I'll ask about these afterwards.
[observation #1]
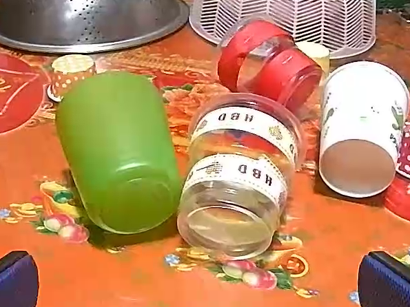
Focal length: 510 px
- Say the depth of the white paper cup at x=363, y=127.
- Close to 32.4 centimeters.
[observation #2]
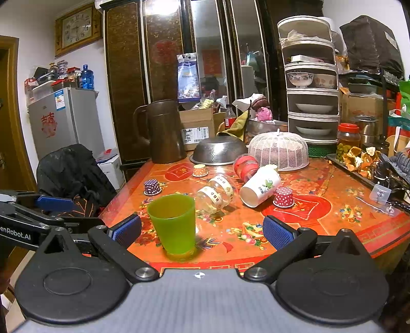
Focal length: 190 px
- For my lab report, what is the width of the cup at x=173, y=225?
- 6.2 centimeters
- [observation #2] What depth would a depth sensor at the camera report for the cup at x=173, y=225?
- 26.3 centimeters or so.
